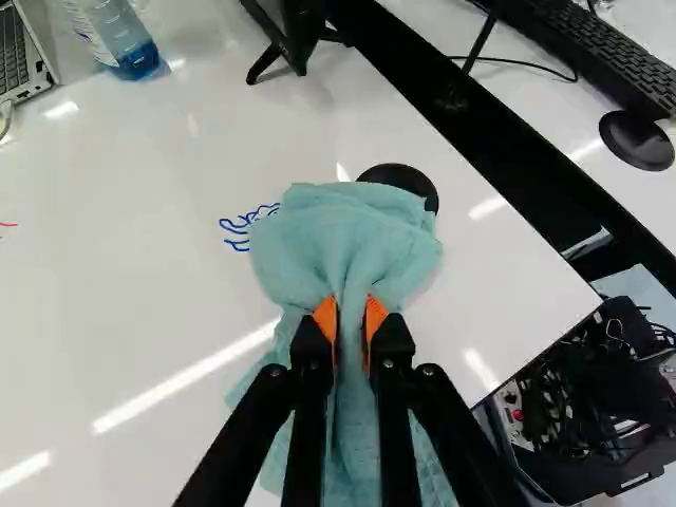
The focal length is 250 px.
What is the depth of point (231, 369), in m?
0.21
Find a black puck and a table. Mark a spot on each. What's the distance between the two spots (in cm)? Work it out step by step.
Black puck: pixel (406, 179), depth ≈ 26.6 cm
Table: pixel (127, 284), depth ≈ 23.1 cm
Difference across the image ≈ 28.6 cm
Depth difference = 26.6 - 23.1 = 3.5 cm
Distance = √(difference across the image² + depth difference²) = √(28.6² + 3.5²) = 28.8 cm
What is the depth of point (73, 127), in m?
0.30
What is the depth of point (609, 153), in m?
0.27
